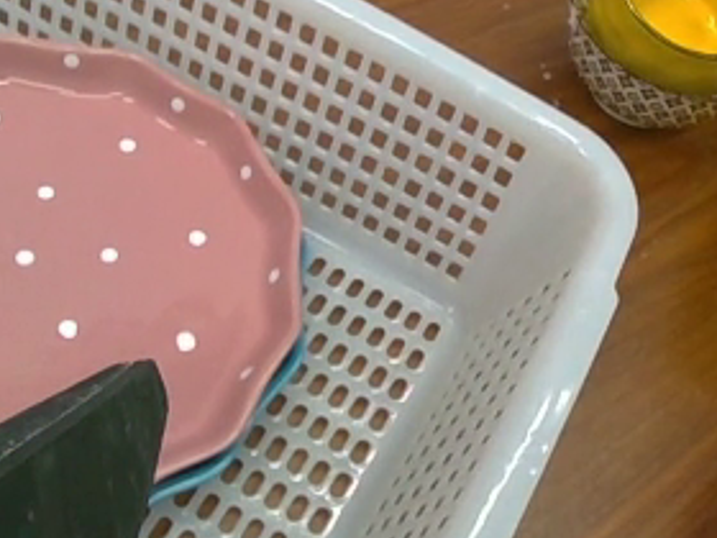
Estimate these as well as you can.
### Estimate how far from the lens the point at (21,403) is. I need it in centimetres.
36 centimetres

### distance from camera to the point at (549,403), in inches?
12 inches

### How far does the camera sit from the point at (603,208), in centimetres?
36 centimetres

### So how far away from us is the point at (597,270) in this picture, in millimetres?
338 millimetres

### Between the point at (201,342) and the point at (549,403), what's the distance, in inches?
5 inches

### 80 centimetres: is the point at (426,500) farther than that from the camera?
nope

